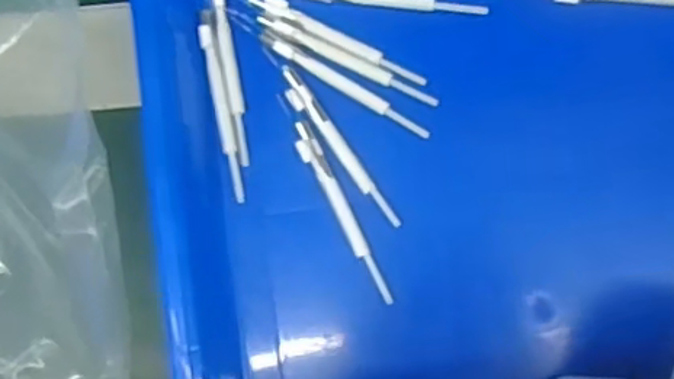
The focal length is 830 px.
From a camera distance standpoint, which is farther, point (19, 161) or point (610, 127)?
point (610, 127)

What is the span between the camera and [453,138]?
29.8cm

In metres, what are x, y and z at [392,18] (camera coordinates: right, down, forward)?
(0.020, -0.061, 0.298)

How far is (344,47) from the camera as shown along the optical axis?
29.7 centimetres

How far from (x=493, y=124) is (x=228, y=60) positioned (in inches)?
3.86

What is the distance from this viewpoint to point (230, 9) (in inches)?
11.81

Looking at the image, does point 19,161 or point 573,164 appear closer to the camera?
point 19,161

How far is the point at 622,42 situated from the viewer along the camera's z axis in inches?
11.69

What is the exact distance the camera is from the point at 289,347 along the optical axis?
0.956ft

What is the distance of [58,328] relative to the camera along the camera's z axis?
0.264 m

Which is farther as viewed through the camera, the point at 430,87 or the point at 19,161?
the point at 430,87

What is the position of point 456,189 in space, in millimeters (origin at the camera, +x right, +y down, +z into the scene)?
(43, 0, 300)

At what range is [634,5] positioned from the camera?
0.294 metres

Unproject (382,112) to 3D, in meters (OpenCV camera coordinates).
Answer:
(0.016, -0.027, 0.295)

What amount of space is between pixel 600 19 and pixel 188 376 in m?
0.188

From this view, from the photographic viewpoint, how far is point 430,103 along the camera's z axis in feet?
0.971

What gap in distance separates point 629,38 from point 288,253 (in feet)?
0.475

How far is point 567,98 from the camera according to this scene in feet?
0.985

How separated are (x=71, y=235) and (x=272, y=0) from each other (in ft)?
0.358

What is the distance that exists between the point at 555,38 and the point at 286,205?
113 mm

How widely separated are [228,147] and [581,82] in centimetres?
12.9
